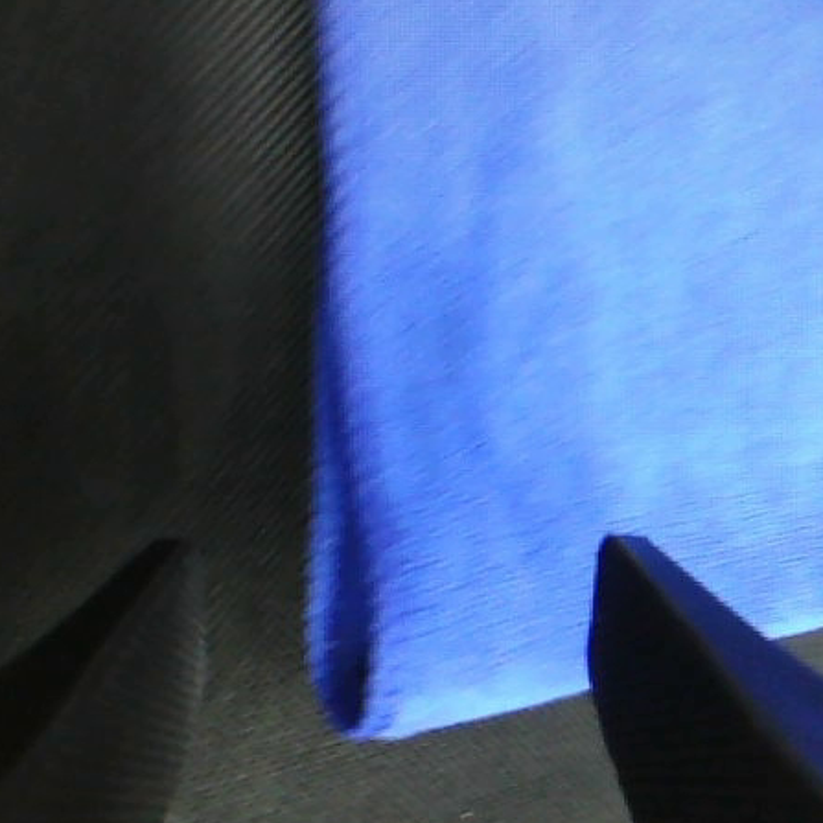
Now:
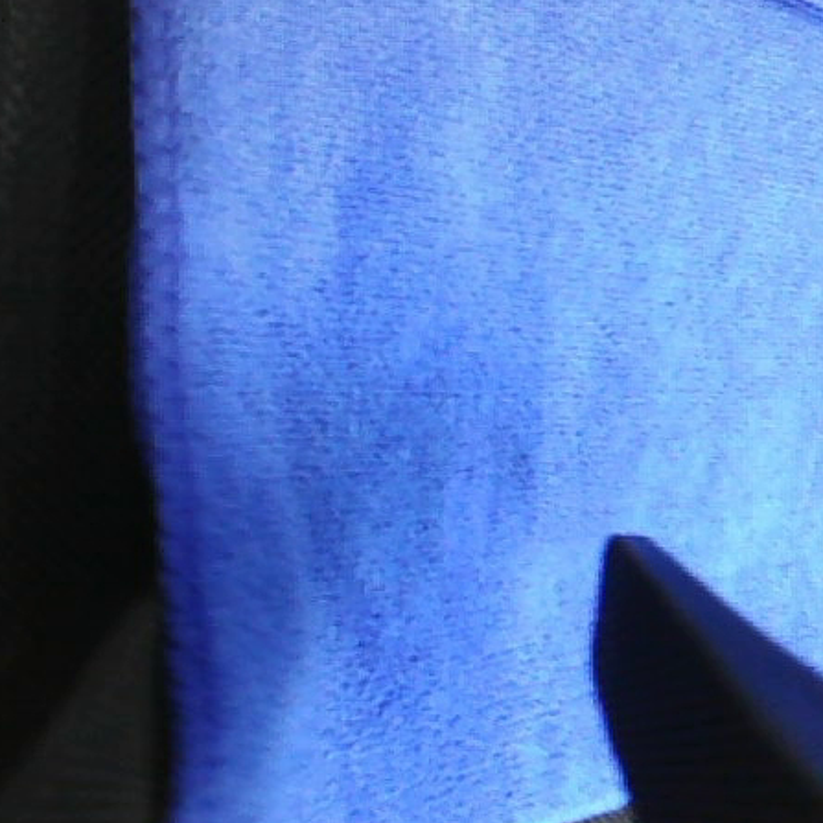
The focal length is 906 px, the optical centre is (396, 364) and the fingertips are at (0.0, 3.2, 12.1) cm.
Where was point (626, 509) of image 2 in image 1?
[715, 409]
